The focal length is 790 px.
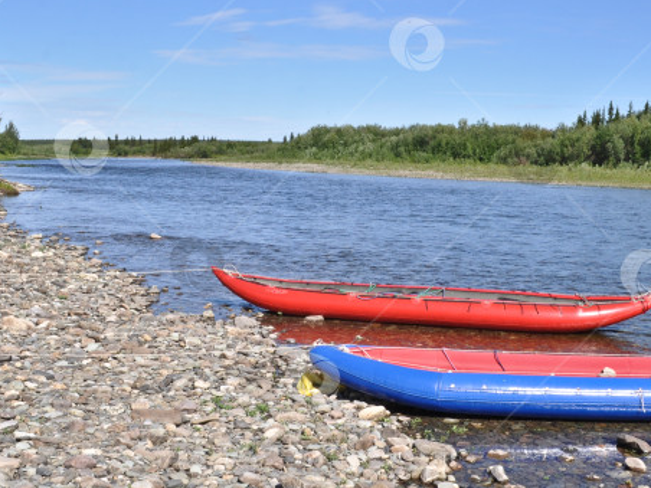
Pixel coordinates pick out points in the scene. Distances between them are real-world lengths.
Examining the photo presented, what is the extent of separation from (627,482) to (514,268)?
22168 millimetres

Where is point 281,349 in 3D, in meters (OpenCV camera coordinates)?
(-0.89, 2.19, 16.37)

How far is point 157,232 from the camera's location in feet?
142

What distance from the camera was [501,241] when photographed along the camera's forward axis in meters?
42.0

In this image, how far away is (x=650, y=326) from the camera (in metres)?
22.3

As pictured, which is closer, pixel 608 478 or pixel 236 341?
pixel 608 478

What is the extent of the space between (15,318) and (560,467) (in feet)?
33.9

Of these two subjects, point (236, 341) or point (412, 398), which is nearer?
point (412, 398)

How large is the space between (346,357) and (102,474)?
5.66 meters

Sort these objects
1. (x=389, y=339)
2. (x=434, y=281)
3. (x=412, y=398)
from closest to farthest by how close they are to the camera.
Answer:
(x=412, y=398) → (x=389, y=339) → (x=434, y=281)

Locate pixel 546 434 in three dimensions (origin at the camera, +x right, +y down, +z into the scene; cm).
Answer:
(371, 319, 1283)

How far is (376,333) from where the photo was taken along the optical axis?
67.8 ft

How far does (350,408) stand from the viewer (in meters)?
12.9

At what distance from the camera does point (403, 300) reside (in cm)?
2112

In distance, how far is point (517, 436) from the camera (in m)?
12.6

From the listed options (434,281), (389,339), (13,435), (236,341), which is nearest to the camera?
(13,435)

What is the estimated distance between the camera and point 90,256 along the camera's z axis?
102 feet

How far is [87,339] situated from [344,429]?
5.94 meters

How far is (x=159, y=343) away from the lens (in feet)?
51.7

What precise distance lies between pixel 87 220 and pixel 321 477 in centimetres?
4006

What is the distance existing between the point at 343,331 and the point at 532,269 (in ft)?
46.4

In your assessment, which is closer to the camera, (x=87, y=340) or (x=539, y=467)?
(x=539, y=467)

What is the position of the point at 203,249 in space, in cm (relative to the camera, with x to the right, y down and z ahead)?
(-555, 30, 3703)
